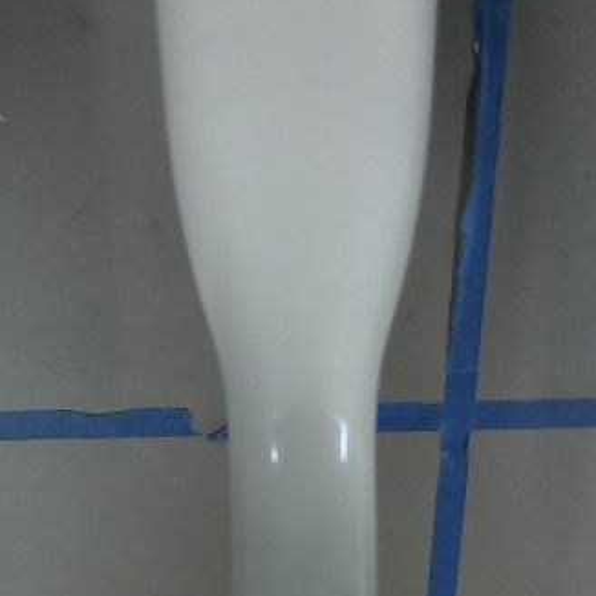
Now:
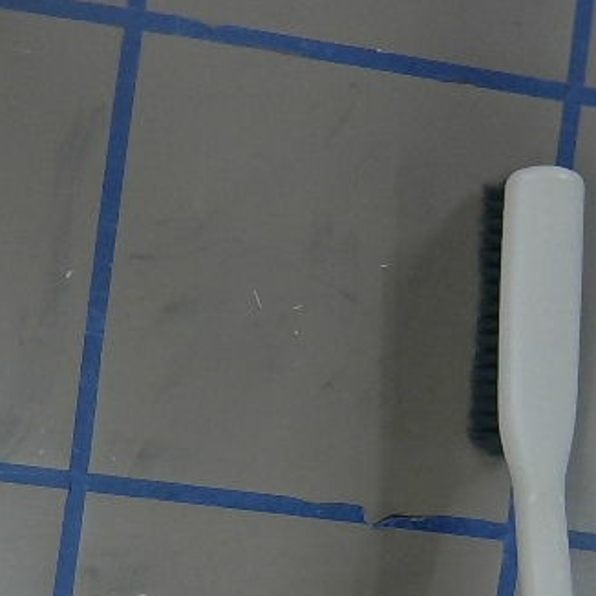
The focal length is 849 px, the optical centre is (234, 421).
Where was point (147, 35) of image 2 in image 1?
out of view
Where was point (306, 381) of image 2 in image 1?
[40, 208]
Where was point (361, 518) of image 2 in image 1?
[187, 428]
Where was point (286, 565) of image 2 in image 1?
[78, 514]
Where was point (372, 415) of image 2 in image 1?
[174, 253]
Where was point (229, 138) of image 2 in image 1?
out of view
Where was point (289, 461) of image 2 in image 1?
[45, 353]
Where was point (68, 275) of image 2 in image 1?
out of view
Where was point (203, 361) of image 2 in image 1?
out of view
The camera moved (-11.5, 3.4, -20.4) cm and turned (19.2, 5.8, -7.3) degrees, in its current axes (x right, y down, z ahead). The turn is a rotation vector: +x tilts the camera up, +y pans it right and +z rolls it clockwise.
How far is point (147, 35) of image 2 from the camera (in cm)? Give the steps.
In image 1: out of view, so can't triangulate
Estimated depth ≈ 42.9 cm
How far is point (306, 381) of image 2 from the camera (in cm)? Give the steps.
In image 1: (40, 208)
Lens distortion: small
Without the rotation = (40, 208) rotated by (-19.2, -5.8, 7.3) degrees = (-35, 466)
Shift in x = -35 - 306 = -341 px
Pixels from centre = -35 - 234 = -269 px
Depth = (focal length * move right - pixels from centre * move ahead) / shift = (849 * (-11.5) - (-269) * (-20.4)) / (-341) = (-9763.5 - 5487.6) / (-341) = -15251.1 / (-341) = 44.7 cm
